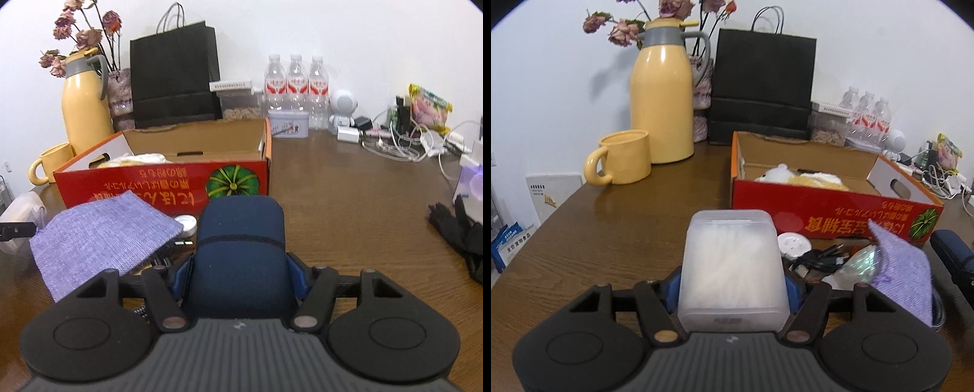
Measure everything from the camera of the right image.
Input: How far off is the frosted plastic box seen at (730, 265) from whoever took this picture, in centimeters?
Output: Around 12.4 cm.
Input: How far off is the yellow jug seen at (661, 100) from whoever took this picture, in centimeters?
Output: Around 37.3 cm.
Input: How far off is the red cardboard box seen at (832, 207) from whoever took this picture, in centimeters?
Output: Around 23.4 cm.
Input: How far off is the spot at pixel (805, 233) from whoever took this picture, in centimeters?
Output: Around 25.8 cm.
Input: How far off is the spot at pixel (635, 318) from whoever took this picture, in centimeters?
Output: Around 15.9 cm.
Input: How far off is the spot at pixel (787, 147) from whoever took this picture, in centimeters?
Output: Around 42.3 cm.
